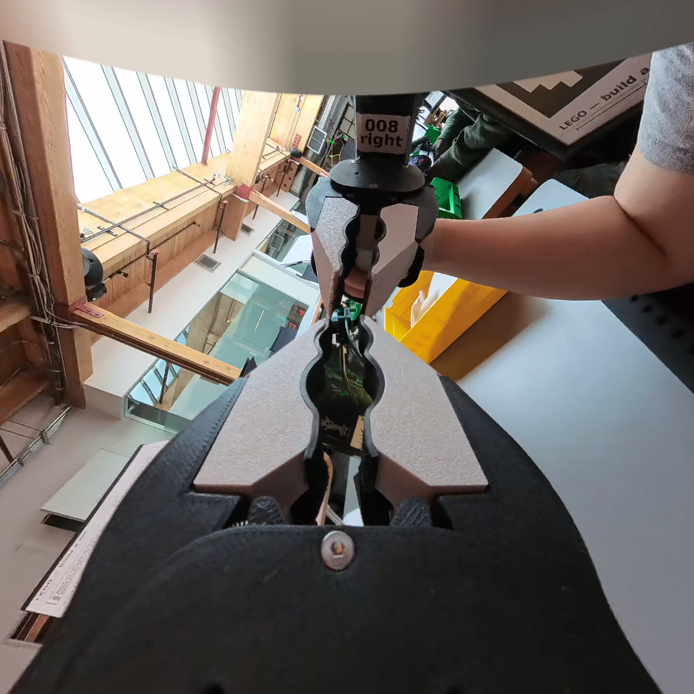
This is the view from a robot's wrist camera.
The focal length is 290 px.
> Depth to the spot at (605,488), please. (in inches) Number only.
11.3
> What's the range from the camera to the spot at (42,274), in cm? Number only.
258.2
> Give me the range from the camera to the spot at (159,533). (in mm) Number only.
56
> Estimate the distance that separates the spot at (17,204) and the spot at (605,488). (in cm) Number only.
346.1
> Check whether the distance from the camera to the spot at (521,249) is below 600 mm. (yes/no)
yes
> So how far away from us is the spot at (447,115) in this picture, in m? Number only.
1.057
